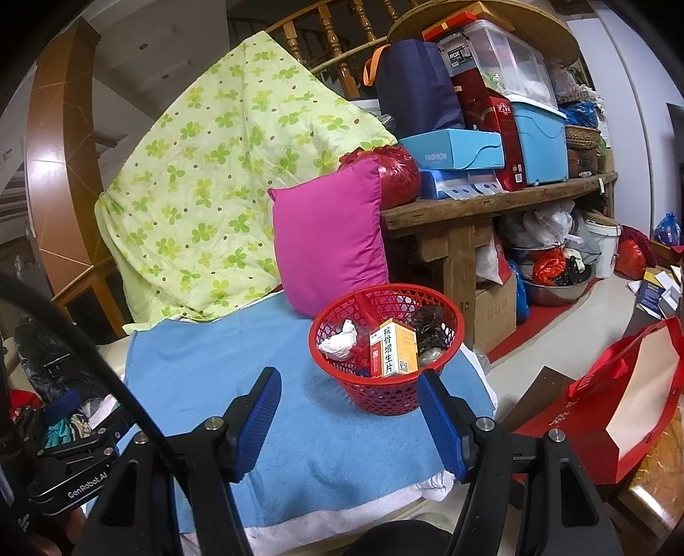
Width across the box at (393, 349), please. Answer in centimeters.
Somewhere near 6.4 cm.

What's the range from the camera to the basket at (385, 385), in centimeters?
About 30.0 cm.

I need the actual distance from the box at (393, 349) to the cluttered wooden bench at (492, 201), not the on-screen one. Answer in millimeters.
I'd say 549 mm.

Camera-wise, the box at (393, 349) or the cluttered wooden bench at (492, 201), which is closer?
The closer one is the box.

